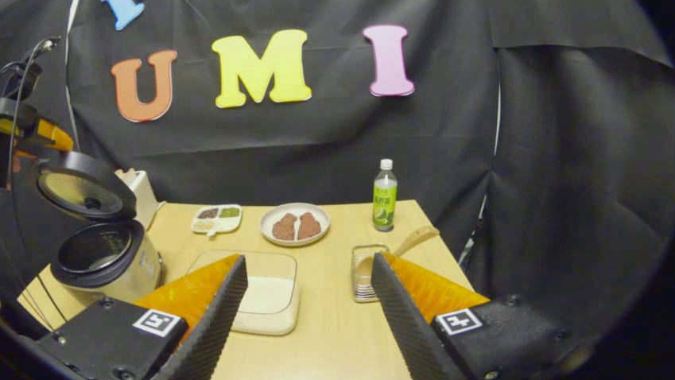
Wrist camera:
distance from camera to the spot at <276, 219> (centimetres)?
75.6 centimetres
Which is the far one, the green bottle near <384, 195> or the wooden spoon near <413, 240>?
The green bottle
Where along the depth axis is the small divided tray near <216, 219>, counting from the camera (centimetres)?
73.4 centimetres
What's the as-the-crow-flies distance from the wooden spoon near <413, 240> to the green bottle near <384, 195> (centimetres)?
24.4 centimetres
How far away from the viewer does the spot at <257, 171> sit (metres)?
0.937 metres
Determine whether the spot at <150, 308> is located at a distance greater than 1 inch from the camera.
Yep
